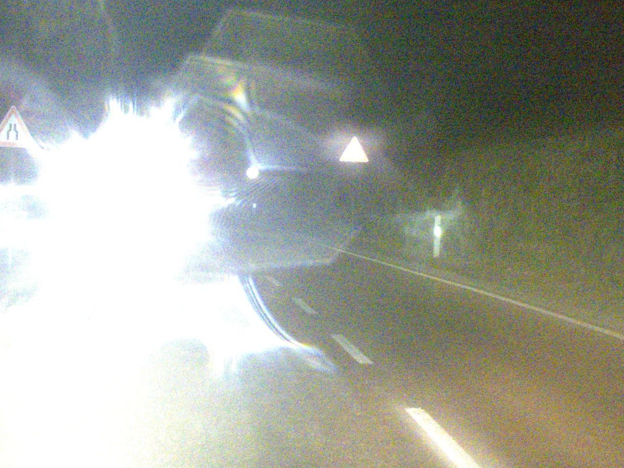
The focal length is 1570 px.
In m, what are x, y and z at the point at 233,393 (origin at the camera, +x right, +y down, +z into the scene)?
(-0.60, 1.20, 11.84)

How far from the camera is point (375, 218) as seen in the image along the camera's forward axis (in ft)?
154

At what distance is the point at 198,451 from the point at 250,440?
525 millimetres

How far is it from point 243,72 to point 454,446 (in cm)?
3742

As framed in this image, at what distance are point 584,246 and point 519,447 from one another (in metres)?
14.9

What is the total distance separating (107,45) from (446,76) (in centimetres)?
2568

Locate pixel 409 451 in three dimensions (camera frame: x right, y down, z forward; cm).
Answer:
(59, 130, 946)

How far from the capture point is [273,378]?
1300 centimetres

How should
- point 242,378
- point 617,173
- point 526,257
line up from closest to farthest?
1. point 242,378
2. point 617,173
3. point 526,257

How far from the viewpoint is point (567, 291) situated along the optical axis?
22.7m

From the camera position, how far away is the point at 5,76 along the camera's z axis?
1097 inches

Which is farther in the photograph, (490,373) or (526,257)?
(526,257)

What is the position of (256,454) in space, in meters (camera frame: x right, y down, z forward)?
(-0.33, 1.29, 9.21)

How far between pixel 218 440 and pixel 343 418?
3.97ft

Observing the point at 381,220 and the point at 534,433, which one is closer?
the point at 534,433

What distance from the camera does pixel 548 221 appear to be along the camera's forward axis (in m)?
26.8

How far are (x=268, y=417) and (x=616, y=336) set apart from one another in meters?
7.92

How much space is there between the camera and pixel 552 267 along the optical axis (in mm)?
25387

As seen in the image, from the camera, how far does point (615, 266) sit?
22.3 meters

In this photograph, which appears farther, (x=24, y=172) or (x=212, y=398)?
(x=24, y=172)

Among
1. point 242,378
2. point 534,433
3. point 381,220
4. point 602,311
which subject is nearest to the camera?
point 534,433

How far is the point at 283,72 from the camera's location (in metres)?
46.6

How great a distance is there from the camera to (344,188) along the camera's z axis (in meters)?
46.8
